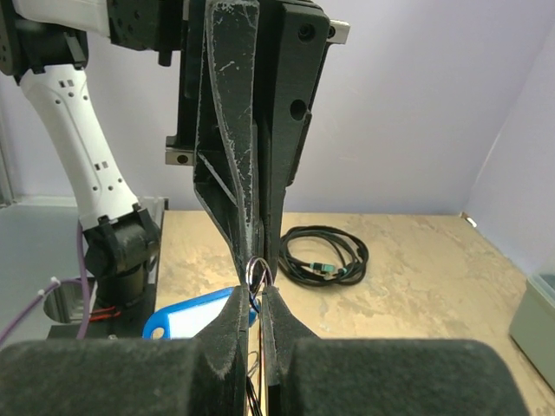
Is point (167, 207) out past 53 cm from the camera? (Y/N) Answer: Y.
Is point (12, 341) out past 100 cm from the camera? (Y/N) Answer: N.
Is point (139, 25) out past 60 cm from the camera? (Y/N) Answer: N.
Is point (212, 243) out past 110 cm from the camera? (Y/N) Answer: N.
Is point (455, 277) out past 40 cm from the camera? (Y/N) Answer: Y.
